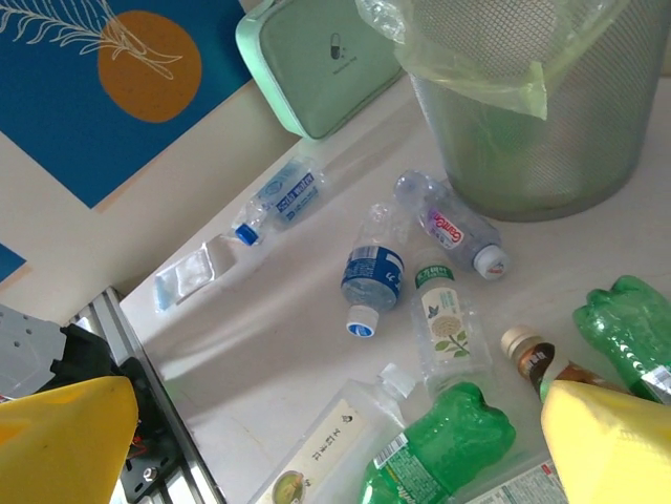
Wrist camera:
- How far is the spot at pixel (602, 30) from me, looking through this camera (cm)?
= 28.3
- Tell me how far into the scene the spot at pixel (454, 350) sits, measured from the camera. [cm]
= 33.3
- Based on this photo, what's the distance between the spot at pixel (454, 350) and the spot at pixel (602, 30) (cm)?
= 25.4
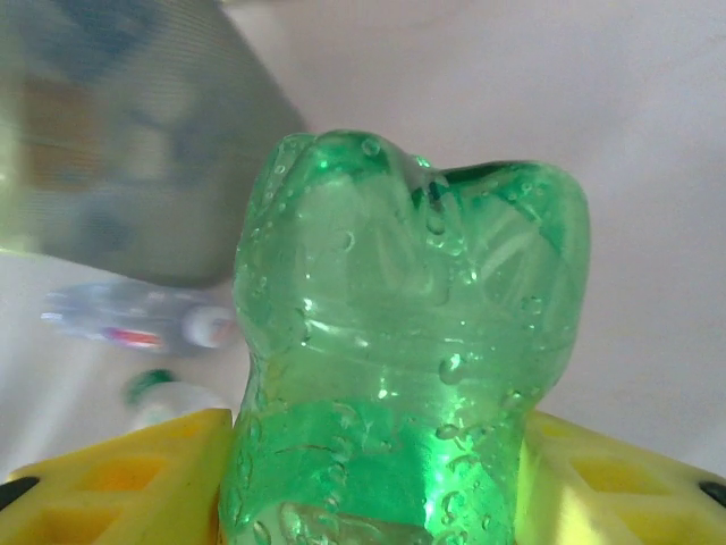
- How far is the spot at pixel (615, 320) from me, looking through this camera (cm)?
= 26.0
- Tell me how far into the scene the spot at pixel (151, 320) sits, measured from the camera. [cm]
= 33.8
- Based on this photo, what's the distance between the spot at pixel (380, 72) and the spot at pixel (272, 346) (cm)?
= 37.5
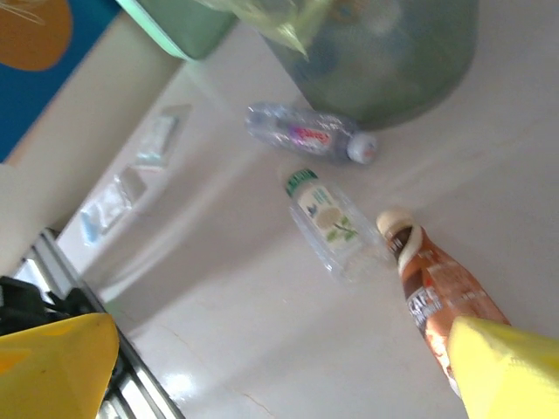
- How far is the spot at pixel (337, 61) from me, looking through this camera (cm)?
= 32.7
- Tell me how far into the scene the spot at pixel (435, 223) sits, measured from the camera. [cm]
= 33.3
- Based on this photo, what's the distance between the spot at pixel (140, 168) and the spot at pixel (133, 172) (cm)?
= 1.7
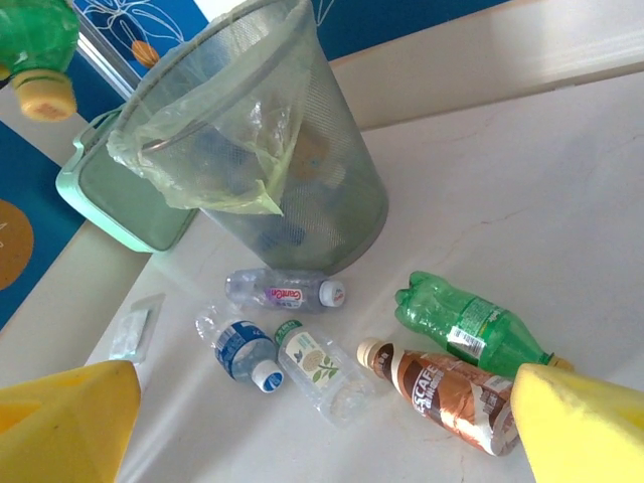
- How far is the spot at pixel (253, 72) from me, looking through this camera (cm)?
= 33.1
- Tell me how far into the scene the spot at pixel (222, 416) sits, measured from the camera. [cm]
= 48.9
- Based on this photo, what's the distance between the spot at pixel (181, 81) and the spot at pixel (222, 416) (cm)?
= 44.0
